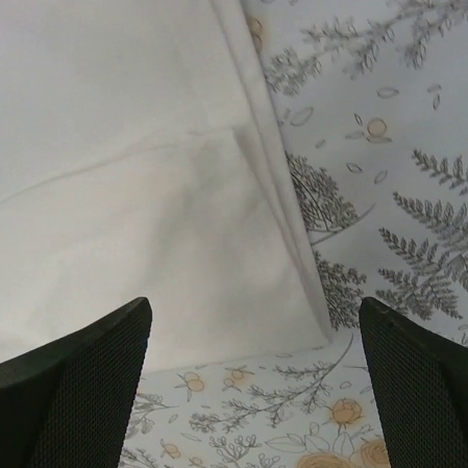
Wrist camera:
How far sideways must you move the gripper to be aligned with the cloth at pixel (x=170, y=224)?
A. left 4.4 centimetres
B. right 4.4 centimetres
A
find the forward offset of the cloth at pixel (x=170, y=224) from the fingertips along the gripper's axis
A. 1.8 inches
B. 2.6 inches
B
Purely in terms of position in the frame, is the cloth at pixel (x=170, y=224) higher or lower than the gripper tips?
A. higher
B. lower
A
